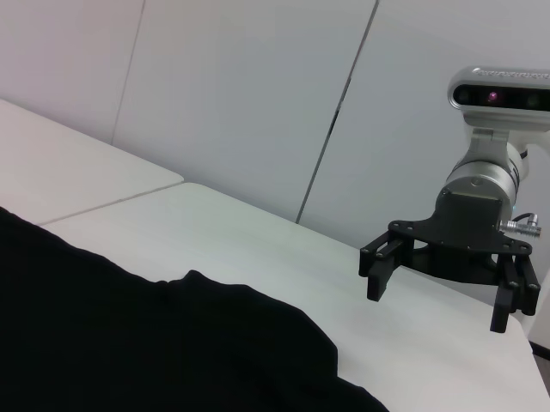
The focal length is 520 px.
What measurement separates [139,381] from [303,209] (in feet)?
1.88

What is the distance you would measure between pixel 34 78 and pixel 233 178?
0.43m

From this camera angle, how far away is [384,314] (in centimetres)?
66.0

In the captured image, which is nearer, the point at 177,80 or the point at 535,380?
the point at 535,380

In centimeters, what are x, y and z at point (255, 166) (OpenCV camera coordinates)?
(-2.4, -7.6, 93.1)

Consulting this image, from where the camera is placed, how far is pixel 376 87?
0.84 metres

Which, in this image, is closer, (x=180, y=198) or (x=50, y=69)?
(x=180, y=198)

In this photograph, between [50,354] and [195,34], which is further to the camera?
[195,34]

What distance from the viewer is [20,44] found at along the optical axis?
39.28 inches

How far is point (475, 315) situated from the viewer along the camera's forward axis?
30.11 inches

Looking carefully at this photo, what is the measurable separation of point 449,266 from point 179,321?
24.0 cm

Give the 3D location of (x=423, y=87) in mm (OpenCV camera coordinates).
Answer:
(240, -190, 822)

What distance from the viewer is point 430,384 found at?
20.94 inches

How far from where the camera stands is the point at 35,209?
0.62m

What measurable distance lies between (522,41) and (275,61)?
374 mm

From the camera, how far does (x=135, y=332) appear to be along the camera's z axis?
17.39 inches

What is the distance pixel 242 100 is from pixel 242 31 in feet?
0.37

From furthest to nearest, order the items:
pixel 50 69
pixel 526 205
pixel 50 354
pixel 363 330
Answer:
pixel 50 69, pixel 526 205, pixel 363 330, pixel 50 354

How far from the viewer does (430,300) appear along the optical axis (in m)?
0.76

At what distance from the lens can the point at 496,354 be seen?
2.153ft

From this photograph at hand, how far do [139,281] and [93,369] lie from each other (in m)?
0.14

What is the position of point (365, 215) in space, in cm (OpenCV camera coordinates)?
(16.5, 1.0, 89.8)

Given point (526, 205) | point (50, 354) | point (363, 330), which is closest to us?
point (50, 354)
